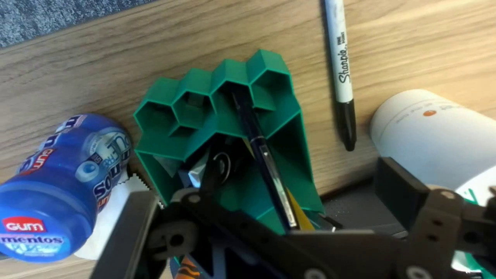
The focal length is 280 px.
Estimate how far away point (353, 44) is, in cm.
20.3
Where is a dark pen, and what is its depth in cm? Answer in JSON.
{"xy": [259, 138], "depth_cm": 16.0}
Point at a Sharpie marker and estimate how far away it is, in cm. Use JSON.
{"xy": [341, 62], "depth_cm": 20.0}
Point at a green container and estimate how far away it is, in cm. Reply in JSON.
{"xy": [228, 75], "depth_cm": 17.4}
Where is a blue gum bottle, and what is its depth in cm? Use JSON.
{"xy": [62, 186], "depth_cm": 15.4}
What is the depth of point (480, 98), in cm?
22.4
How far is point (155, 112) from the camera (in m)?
0.201
